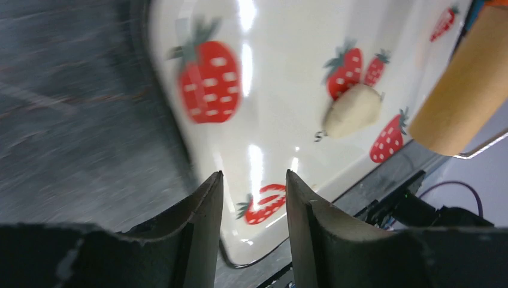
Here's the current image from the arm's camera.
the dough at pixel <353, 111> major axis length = 0.070m.
